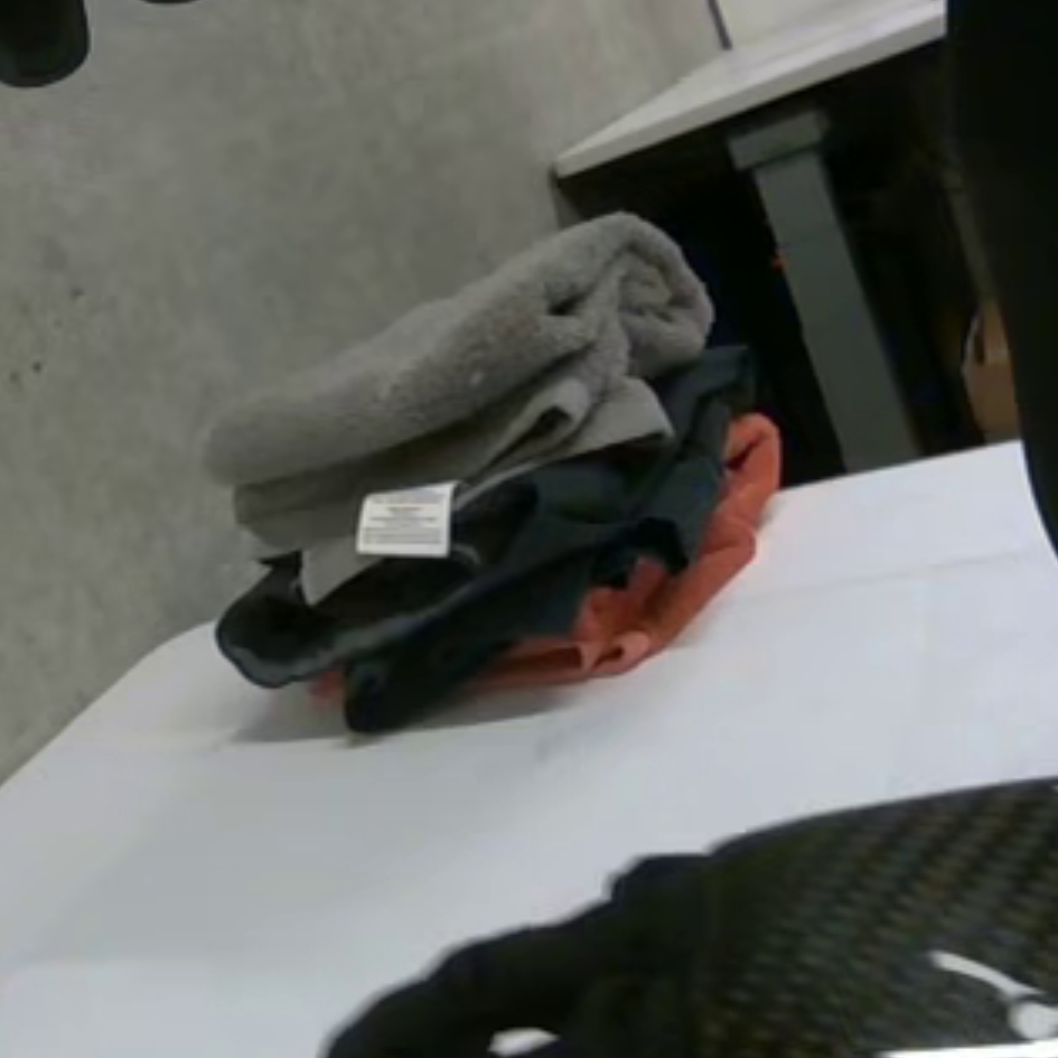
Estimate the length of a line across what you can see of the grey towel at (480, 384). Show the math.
Real span ≈ 24.7 cm
Edges: (235, 514), (690, 274)
Span in the image = √((690 − 235)² + (514 − 274)²) = 514 px
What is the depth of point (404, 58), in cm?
145.5
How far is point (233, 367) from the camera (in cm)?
107.5
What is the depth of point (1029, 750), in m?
0.425
